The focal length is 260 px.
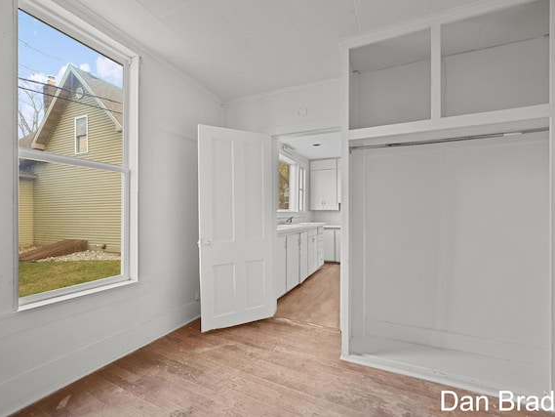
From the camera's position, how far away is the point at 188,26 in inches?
85.2

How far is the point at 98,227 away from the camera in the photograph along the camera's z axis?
2285 mm

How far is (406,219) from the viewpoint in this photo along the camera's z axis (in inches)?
99.2

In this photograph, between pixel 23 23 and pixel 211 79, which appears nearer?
pixel 23 23

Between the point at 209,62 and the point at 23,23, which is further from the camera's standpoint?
the point at 209,62

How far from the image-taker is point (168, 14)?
2.03m

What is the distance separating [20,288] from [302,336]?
230 cm

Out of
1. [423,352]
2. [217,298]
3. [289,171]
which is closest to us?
[423,352]

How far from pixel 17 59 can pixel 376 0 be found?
2411 millimetres

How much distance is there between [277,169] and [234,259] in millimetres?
1218

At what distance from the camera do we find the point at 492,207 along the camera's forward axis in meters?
2.20

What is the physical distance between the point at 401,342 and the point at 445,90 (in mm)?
2372

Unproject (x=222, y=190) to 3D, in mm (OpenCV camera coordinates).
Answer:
(-589, -192, 2870)

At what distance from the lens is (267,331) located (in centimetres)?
280

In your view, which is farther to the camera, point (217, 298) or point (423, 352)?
point (217, 298)

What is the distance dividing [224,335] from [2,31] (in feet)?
9.37

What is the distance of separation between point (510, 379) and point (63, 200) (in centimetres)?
360

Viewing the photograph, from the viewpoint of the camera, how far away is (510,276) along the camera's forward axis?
213 centimetres

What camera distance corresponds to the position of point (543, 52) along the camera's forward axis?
201 centimetres

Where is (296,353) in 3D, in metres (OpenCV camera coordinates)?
(0.17, 1.30, 2.35)

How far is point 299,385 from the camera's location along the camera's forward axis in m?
1.91

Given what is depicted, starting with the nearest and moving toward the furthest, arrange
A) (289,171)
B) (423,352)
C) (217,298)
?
1. (423,352)
2. (217,298)
3. (289,171)

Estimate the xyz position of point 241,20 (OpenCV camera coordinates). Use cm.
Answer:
(-28, -148, 207)
